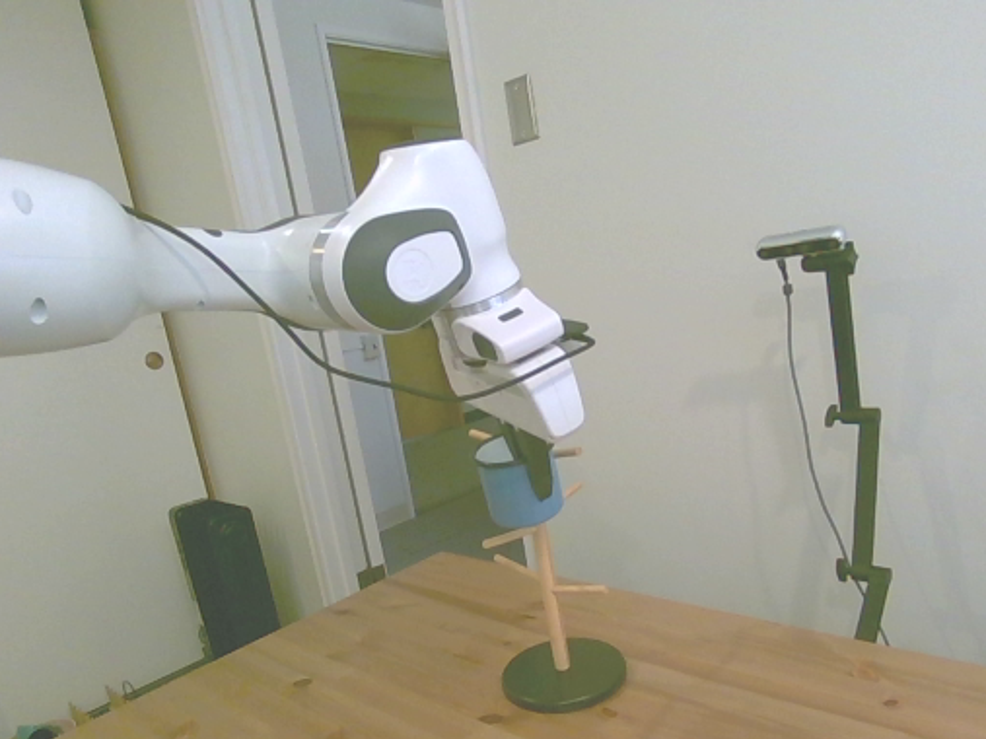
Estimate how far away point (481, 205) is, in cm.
61.8
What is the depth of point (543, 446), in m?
0.748
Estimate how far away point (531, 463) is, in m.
0.749
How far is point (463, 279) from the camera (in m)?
0.606
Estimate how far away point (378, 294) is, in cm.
56.1
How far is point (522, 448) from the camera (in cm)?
74.4
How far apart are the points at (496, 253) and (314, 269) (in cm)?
14.9
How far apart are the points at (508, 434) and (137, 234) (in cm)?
37.0
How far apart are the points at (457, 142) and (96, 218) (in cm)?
27.6
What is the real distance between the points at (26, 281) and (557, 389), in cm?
36.6
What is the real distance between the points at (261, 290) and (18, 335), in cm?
22.3
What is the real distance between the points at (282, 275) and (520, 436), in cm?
25.1
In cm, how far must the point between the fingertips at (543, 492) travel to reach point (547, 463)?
3.8
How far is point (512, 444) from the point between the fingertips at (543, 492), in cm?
6.3
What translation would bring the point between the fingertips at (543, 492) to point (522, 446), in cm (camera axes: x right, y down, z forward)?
-2.0, -4.6, -4.4
